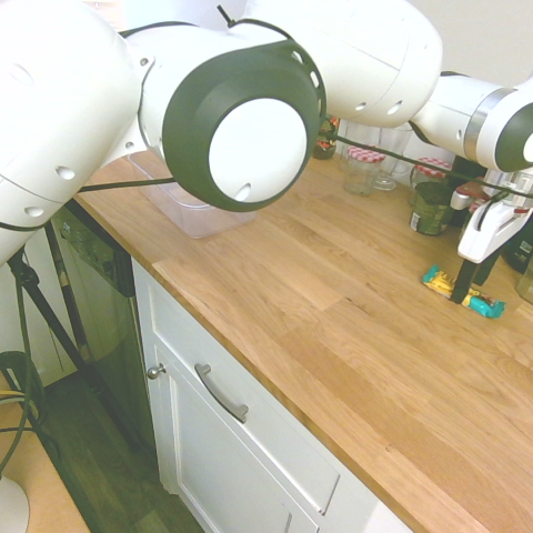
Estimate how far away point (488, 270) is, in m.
0.727
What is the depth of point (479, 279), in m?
0.743
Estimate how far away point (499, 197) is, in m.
0.573
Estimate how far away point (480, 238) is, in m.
0.582
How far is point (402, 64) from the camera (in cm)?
34.5
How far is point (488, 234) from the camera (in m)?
0.575
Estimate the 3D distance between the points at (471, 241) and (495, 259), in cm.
15.7
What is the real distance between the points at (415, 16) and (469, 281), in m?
0.428
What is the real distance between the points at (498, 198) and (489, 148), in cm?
8.8
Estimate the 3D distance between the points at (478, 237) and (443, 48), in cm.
29.2
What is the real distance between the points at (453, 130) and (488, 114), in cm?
4.7
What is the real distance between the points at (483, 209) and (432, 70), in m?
0.277
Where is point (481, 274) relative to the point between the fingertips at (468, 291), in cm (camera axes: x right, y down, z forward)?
3.0, -2.8, 1.7
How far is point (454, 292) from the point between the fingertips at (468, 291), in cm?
5.2
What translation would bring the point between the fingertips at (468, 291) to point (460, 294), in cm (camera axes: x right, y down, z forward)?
-3.1, 0.3, -4.2
